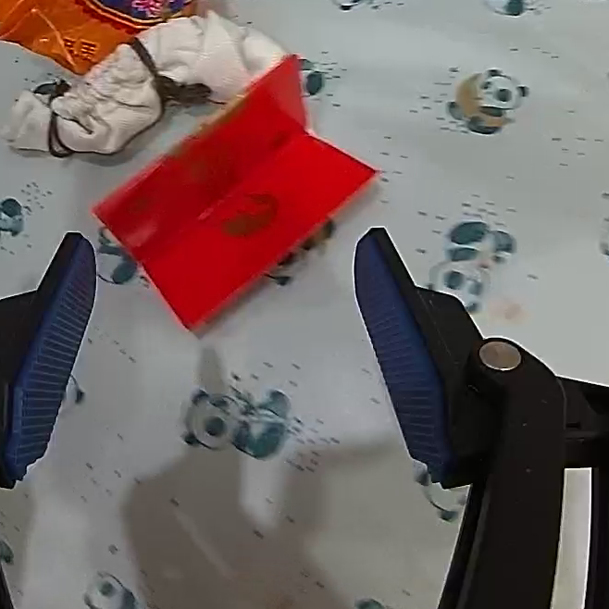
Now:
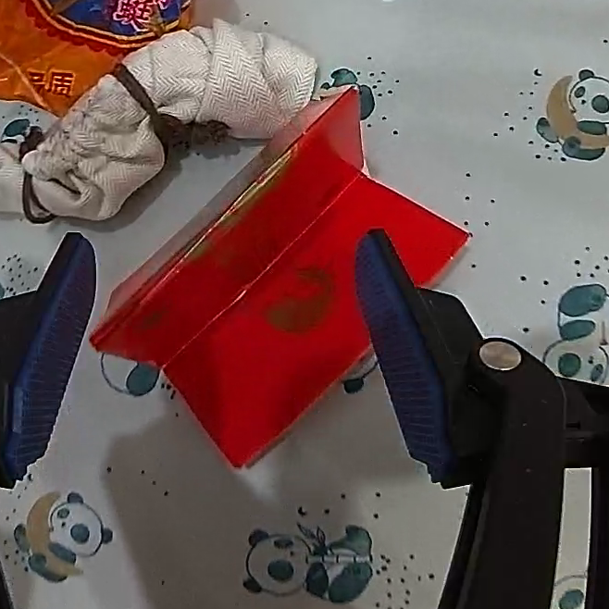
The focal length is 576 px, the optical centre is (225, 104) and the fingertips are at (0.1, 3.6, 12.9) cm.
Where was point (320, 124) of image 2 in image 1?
[271, 77]
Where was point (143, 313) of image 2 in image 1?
[131, 223]
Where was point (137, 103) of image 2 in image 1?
[144, 65]
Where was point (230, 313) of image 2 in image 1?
[196, 225]
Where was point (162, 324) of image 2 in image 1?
[144, 231]
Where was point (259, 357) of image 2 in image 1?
[215, 253]
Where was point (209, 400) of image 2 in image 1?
[173, 287]
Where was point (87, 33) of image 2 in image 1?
[111, 14]
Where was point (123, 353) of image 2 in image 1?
[113, 251]
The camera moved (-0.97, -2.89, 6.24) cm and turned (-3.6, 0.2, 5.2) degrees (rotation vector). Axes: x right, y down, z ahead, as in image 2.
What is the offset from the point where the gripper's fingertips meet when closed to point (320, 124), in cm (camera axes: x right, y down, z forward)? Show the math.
Match in image 1: (271, 77)
Lens distortion: small
Corrected for the turn = (271, 77) rotated by (3.6, -0.2, -5.2) degrees = (265, 37)
Shift in y = 37 - 124 = -87 px
Pixels from centre = 37 - 104 = -67 px
Depth = (focal length · move down - pixels from centre · move ahead) / shift = (576 · (-2.89) - (-67) · 6.24) / (-87) = (-1664.64 - (-418.08)) / (-87) = -1246.56 / (-87) = 14.3 cm
Right of the camera = (x - centre x) · depth / focal length = (320 - 225) · 14.3 / 576 = 2.4 cm
Down from the camera = (y - centre y) · depth / focal length = (124 - 104) · 14.3 / 576 = 0.5 cm
Offset = (right, down, depth) - fingertips = (2.4, 0.5, 14.3) - (0.1, 3.6, 12.9) = (2.3, -3.1, 1.4) cm
Would the fingertips close on that exact spot? no
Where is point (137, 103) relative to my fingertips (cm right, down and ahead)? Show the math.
Match in image 1: (144, 65)
Lens distortion: small
Corrected for the turn = (144, 65) rotated by (3.6, -0.2, -5.2) degrees = (137, 36)
Shift in y = 36 - 103 = -67 px
Pixels from centre = 36 - 104 = -68 px
Depth = (focal length · move down - pixels from centre · move ahead) / shift = (576 · (-2.89) - (-68) · 6.24) / (-67) = (-1664.64 - (-424.32)) / (-67) = -1240.32 / (-67) = 18.5 cm
Right of the camera = (x - centre x) · depth / focal length = (137 - 225) · 18.5 / 576 = -2.8 cm
Down from the camera = (y - centre y) · depth / focal length = (103 - 104) · 18.5 / 576 = 0.0 cm
Offset = (right, down, depth) - fingertips = (-2.8, 0.0, 18.5) - (0.1, 3.6, 12.9) = (-2.9, -3.6, 5.6) cm
Would the fingertips close on that exact spot? no
